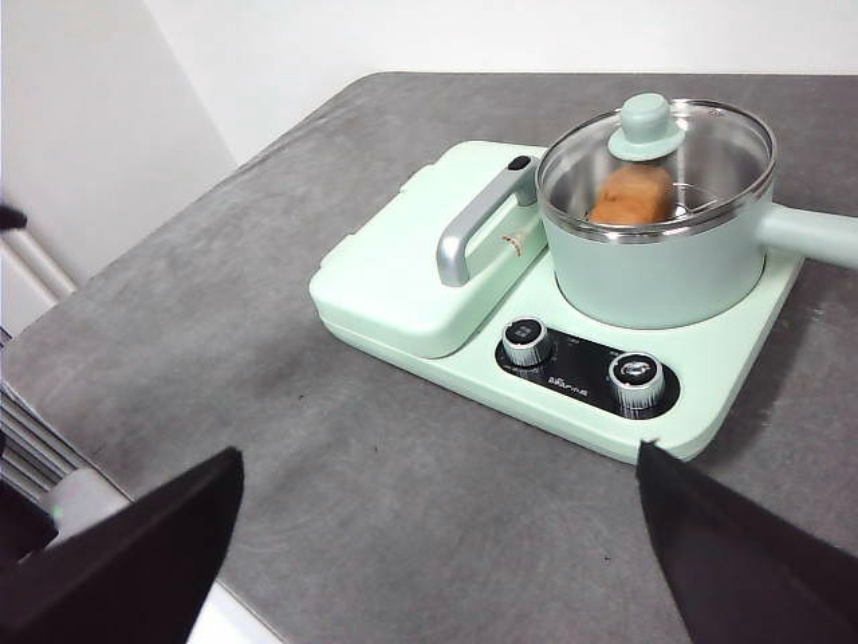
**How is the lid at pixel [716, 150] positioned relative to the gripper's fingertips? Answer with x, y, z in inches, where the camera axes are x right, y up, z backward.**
7.6, 5.8, -11.9

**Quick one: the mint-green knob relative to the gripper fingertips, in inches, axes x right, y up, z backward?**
5.3, 5.9, -10.6

